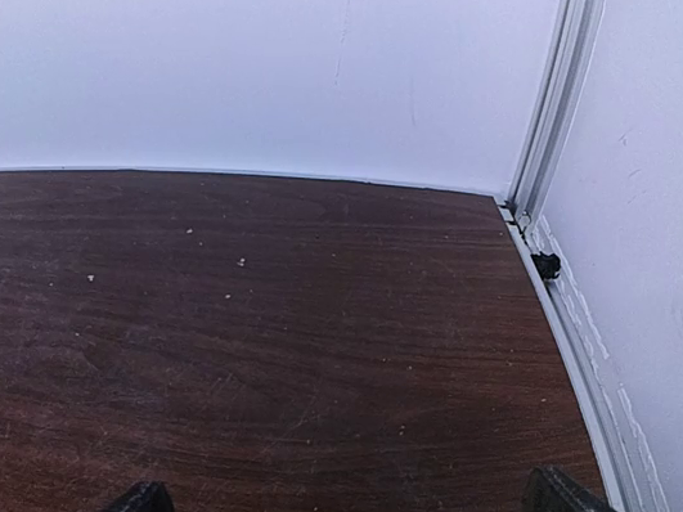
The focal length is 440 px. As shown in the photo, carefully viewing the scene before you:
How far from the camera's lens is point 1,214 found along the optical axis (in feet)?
1.091

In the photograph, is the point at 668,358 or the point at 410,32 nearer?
the point at 668,358

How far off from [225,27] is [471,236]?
28.8 centimetres

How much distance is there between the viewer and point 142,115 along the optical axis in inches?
15.75

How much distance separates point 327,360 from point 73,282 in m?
0.192

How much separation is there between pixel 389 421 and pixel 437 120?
0.973 ft

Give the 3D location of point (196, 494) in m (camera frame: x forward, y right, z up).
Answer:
(0.173, -0.067, -0.110)

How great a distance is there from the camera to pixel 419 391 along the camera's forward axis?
0.231 m

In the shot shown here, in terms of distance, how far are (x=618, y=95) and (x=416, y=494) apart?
0.338 metres

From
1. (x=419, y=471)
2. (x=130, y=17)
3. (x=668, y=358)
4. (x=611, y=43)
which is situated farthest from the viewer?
(x=130, y=17)

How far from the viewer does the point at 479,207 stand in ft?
1.303

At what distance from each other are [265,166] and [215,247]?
0.486 ft

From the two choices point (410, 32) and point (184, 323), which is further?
point (410, 32)

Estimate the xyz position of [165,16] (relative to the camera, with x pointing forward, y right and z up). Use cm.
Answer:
(34.2, -16.3, 22.5)

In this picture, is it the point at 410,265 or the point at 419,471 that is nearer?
the point at 419,471

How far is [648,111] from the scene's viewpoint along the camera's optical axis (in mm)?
260

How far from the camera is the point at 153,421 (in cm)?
20.0

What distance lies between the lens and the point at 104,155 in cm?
42.4

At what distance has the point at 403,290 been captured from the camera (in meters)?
0.297

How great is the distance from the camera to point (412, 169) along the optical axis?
0.437m

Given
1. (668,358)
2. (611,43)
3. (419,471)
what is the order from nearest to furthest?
(419,471)
(668,358)
(611,43)

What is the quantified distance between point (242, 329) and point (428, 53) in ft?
0.954

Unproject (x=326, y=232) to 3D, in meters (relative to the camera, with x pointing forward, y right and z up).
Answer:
(0.345, -0.012, 0.019)
